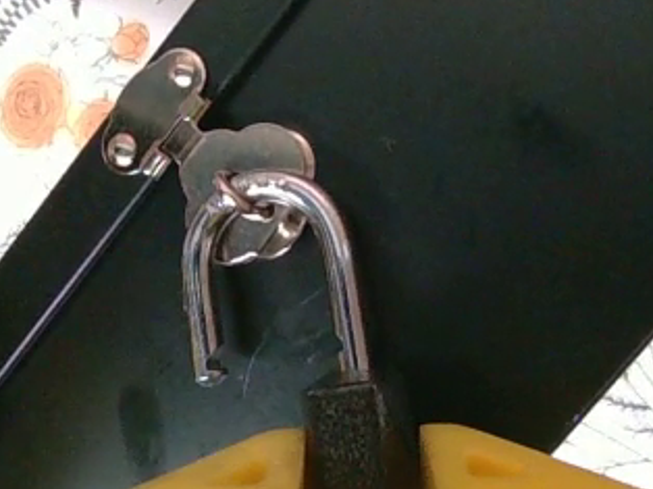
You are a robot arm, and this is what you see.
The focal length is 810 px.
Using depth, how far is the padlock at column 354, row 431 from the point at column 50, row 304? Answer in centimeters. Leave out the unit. 6.7
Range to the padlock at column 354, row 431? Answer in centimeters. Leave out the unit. 8.5
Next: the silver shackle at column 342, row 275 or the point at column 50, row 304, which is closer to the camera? silver shackle at column 342, row 275
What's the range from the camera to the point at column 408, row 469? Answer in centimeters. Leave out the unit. 8.9
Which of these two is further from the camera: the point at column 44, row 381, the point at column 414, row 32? point at column 44, row 381
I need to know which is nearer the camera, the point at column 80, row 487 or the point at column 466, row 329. point at column 466, row 329
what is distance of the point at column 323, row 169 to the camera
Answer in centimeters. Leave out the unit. 11.6
